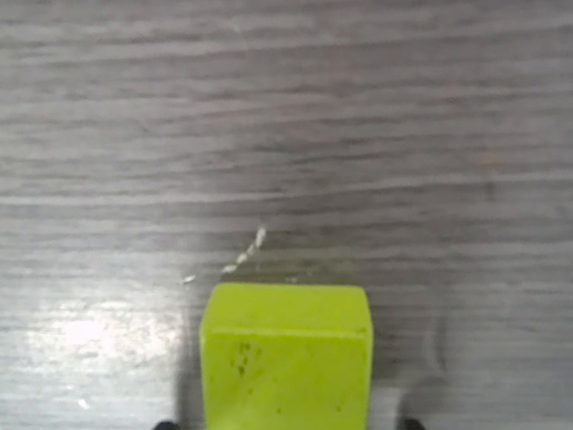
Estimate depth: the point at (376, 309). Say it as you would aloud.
eight centimetres
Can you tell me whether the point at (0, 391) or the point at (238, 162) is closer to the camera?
the point at (238, 162)
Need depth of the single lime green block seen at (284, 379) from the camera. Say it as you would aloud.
seven centimetres
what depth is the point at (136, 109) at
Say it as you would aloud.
seven centimetres
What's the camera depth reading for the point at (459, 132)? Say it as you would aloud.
seven centimetres
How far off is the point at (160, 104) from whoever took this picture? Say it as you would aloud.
seven centimetres
